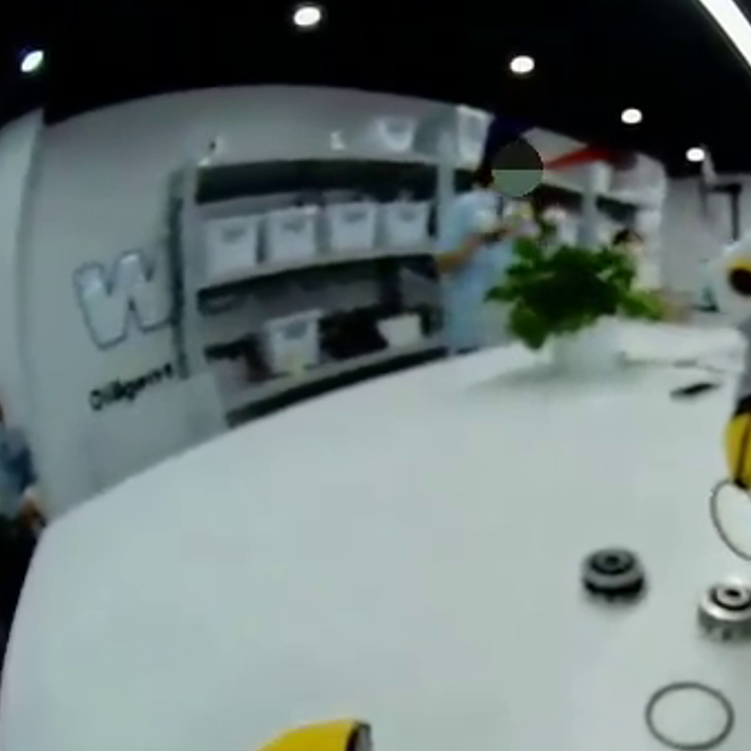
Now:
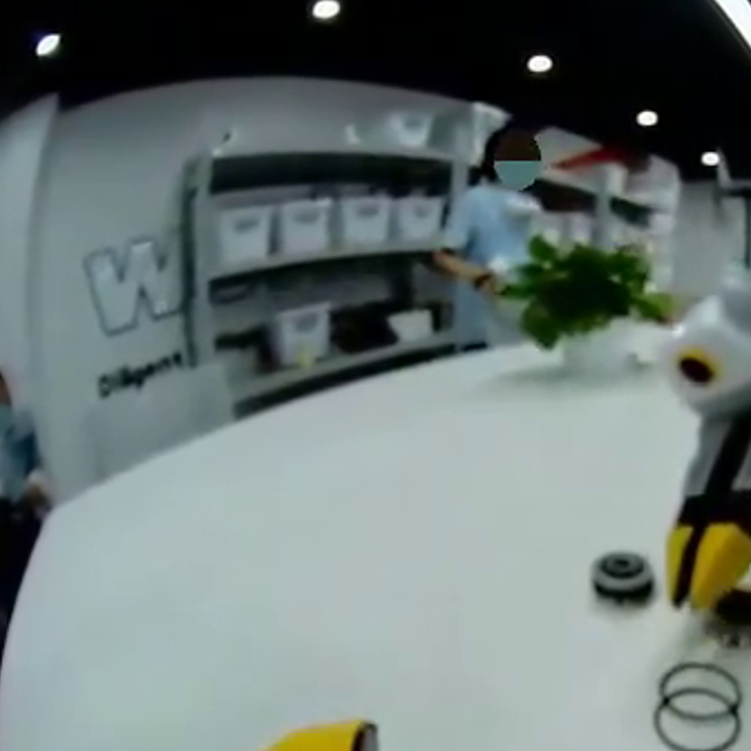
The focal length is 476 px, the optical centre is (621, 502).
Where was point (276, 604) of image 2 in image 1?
[270, 613]
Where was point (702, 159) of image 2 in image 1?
[688, 156]
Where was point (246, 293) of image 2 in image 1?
[235, 303]
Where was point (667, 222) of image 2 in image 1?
[653, 219]
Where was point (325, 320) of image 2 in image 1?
[314, 328]
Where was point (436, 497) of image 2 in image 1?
[427, 501]
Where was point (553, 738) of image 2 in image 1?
[547, 739]
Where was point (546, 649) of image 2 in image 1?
[538, 650]
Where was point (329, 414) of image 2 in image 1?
[320, 421]
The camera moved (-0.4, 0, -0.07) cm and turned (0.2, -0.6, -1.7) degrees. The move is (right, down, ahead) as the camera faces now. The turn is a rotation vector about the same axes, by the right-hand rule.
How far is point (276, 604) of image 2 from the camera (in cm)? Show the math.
Match in image 1: (270, 613)
Lens distortion: too large to triangulate
Depth ≈ 28.2 cm
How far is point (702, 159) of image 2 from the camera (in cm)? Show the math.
Match in image 1: (688, 156)
Lens distortion: too large to triangulate
Depth ≈ 425.5 cm
